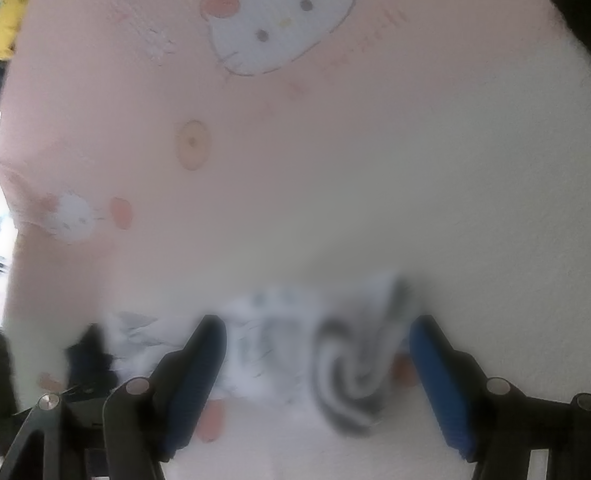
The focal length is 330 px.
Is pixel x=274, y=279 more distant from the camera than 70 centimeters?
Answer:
nope
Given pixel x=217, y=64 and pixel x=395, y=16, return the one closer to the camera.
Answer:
pixel x=395, y=16
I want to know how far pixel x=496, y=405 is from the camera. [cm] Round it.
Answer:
6
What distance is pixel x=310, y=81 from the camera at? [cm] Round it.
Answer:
30
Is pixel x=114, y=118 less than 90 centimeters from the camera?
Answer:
yep
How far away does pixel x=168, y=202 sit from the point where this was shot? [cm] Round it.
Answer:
42
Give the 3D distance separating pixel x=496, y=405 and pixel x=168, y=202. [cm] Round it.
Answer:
43
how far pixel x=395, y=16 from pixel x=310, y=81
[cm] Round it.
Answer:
11
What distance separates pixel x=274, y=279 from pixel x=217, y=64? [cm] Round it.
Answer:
26
